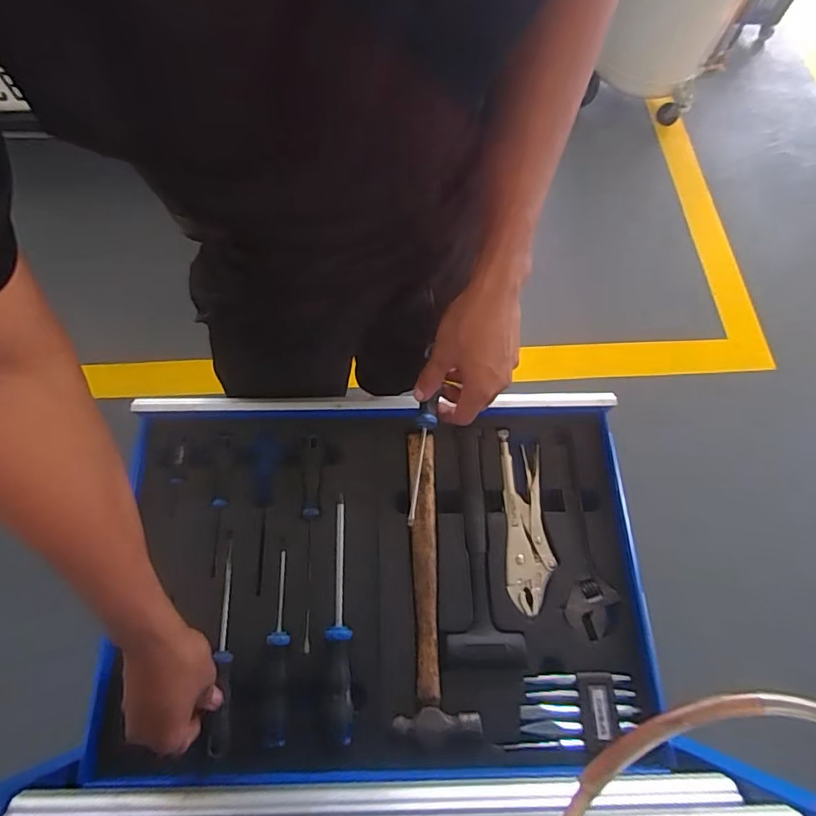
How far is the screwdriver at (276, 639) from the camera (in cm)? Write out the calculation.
Edges: (280, 551), (274, 748)
Real size across the view ≈ 21.6 cm
Size in pixels = √((280 - 274)² + (748 - 551)²) = 197 px
Focal length ≈ 520 px
Distance from the camera = focal length · real size / size in pixels = 520 · 21.6 / 197 = 57.0 cm
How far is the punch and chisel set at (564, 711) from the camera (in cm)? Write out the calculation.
Edges: (518, 711), (641, 711)
Real size across the view ≈ 13.3 cm
Size in pixels = 641 - 518 = 123 px
Distance from the camera = focal length · real size / size in pixels = 520 · 13.3 / 123 = 56.2 cm
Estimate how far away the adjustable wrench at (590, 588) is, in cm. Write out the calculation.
Edges: (572, 433), (577, 632)
Real size across the view ≈ 24.3 cm
Size in pixels = √((577 - 572)² + (632 - 433)²) = 199 px
Distance from the camera = focal length · real size / size in pixels = 520 · 24.3 / 199 = 63.5 cm
